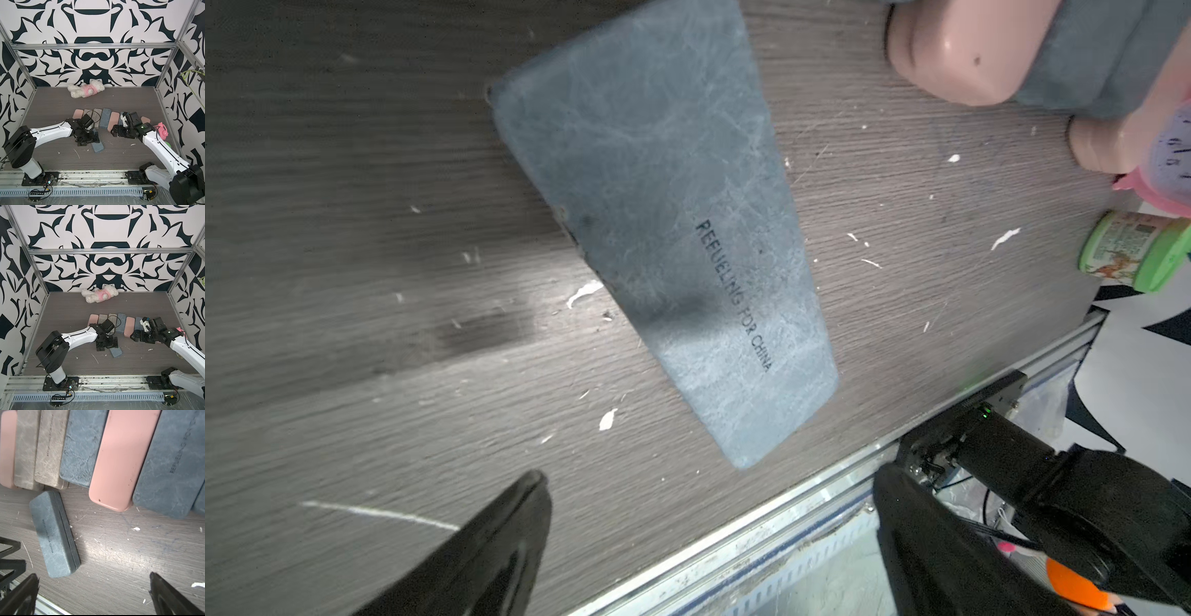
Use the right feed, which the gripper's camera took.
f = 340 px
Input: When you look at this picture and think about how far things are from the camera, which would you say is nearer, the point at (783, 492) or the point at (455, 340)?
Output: the point at (455, 340)
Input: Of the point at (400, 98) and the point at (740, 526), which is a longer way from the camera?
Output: the point at (740, 526)
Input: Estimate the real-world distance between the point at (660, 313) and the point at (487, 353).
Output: 0.067 metres
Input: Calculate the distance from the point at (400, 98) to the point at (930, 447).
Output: 0.404 metres
